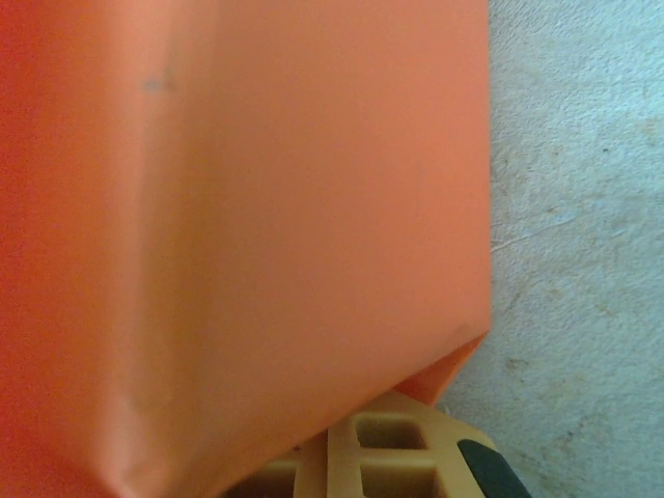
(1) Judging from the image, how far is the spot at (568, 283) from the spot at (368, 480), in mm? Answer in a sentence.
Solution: The real-world distance between the spot at (568, 283) and the spot at (368, 480) is approximately 47 mm.
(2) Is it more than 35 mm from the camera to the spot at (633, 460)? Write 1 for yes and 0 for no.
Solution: 1
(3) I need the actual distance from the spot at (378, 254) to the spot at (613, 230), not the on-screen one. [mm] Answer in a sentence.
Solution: In the real scene, the spot at (378, 254) and the spot at (613, 230) are separated by 42 mm, point to point.
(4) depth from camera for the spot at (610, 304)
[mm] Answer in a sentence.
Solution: Relative to the camera, the spot at (610, 304) sits at a depth of 68 mm.
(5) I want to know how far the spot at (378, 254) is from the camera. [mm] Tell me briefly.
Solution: The camera depth at the spot at (378, 254) is 61 mm.
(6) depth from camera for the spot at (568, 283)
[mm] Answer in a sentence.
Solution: From the lens, the spot at (568, 283) is about 72 mm away.
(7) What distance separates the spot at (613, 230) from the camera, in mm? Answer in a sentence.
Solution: From where the picture was taken, the spot at (613, 230) is about 68 mm away.
